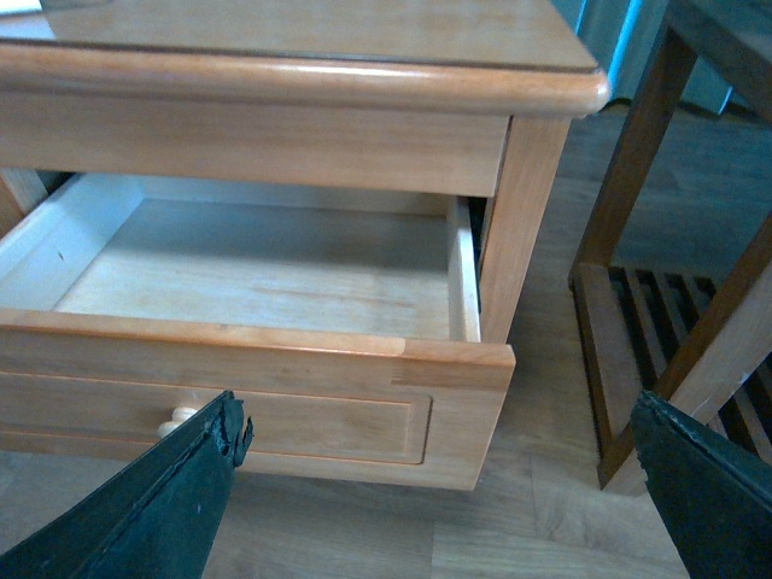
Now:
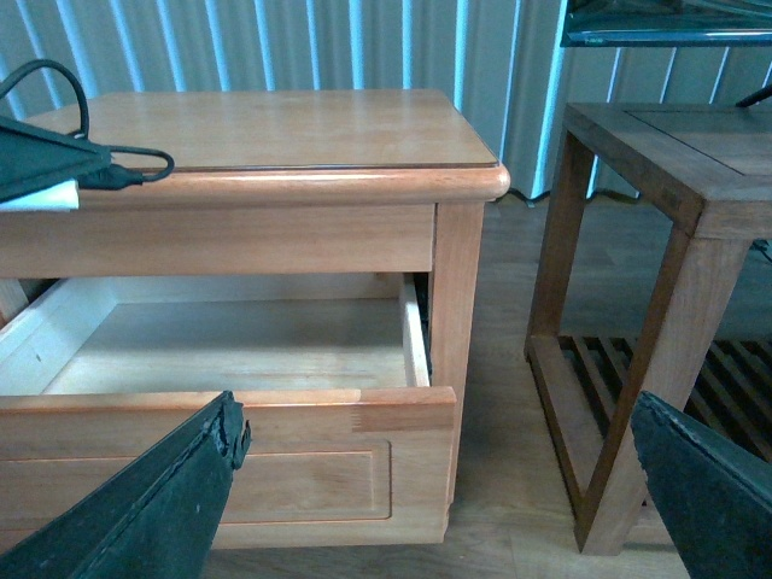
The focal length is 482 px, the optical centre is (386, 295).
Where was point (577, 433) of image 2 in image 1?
[616, 372]
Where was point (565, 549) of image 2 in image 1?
[585, 484]
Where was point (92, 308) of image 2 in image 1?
[116, 203]
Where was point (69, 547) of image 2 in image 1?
on the gripper
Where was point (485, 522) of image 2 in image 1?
[508, 450]
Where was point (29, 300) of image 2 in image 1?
[48, 192]
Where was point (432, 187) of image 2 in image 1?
[511, 95]
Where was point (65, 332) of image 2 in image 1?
[89, 228]
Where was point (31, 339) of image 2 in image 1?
[52, 235]
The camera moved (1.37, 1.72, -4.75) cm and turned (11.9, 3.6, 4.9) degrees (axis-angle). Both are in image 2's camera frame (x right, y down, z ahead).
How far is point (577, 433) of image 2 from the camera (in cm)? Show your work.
In image 1: (616, 372)
Lens distortion: small
With the camera's turn undone = (616, 372) rotated by (-11.9, -3.6, -4.9) degrees = (601, 456)
Disparity in x = 601 − 577 = 24 px
Pixels from centre = 601 − 386 = 215 px
Depth = (focal length × move right − pixels from centre × move ahead) / disparity = (482 × 1.37 − 215 × (-4.75)) / 24 = (660.34 − (-1021.25)) / 24 = 1681.59 / 24 = 70.1 cm
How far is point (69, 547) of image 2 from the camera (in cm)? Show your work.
In image 1: it moves with the camera, so can't triangulate
Depth ≈ 6.1 cm
